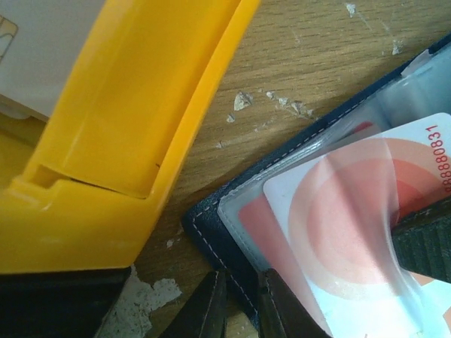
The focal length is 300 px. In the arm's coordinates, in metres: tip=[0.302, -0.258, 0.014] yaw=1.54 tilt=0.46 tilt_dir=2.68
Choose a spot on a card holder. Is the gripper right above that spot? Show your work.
Card holder: pixel (442, 80)
Spot straight below the gripper: (242, 289)
Offset right in the picture ≈ 0.072 m
Offset up in the picture ≈ 0.069 m
Picture right, in the arm's axes = (cos(yaw), sin(yaw)) = (cos(1.54), sin(1.54)) = (0.031, 1.000)
Picture up, in the arm's axes = (-sin(yaw), cos(yaw)) = (-1.000, 0.031)
Move = offset right × picture right + offset up × picture up = 0.072 × (0.031, 1.000) + 0.069 × (-1.000, 0.031) = (-0.067, 0.074) m
Target = tip + move = (0.302, -0.258) + (-0.067, 0.074) = (0.235, -0.184) m
Length of the move = √((-0.067)² + 0.074²) = 0.100 m
Lined up (within 0.02 m)? 0.100 ≥ 0.02, so no
